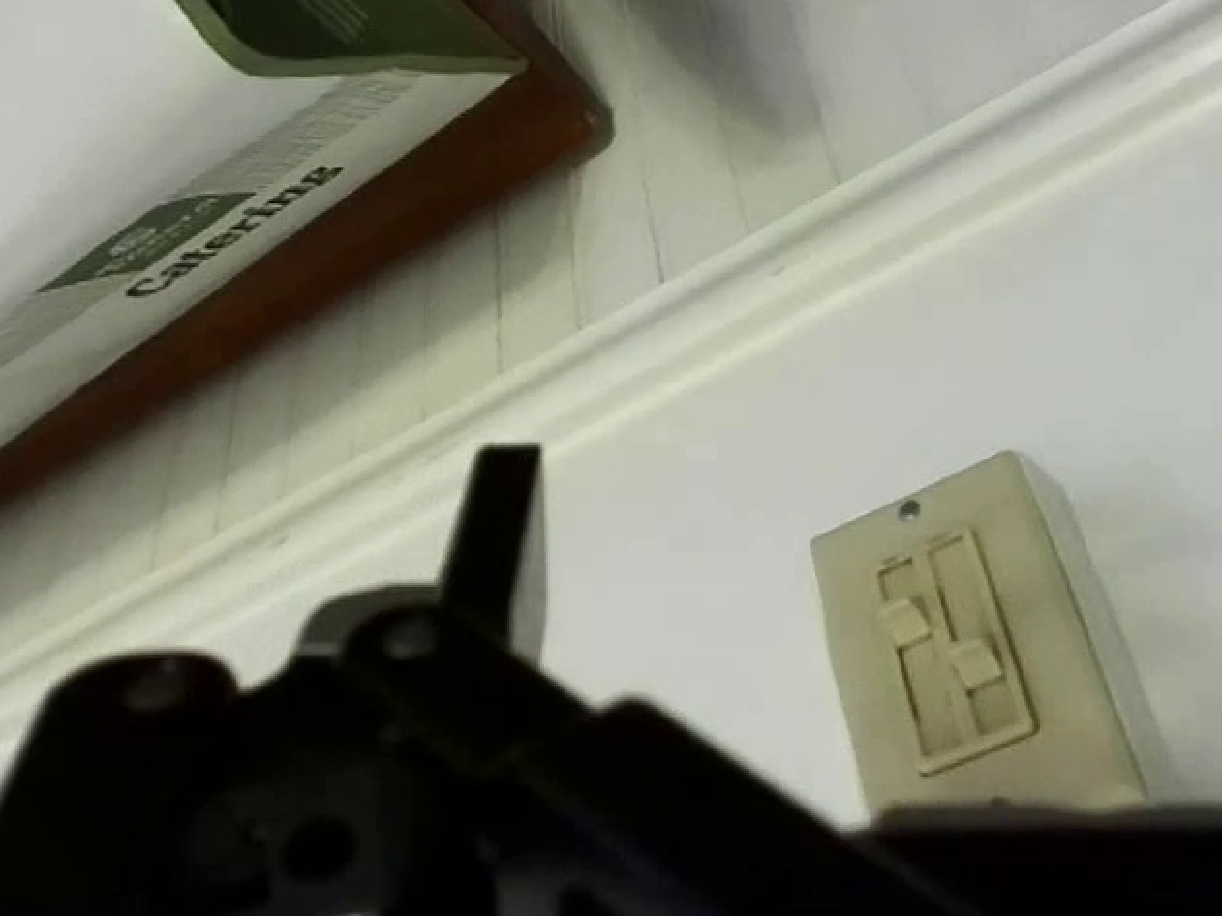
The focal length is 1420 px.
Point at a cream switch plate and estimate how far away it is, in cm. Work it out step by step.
Location: (986, 674)
Opposite edges: (839, 684), (1108, 618)
Size in pixels = √((1108 - 839)² + (684 - 618)²) = 277 px
Real size ≈ 7.5 cm
Depth = focal length · real size / size in pixels = 1420 · 7.5 / 277 = 38.4 cm
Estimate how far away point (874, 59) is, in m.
0.625
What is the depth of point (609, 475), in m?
0.574
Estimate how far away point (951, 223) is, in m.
0.540
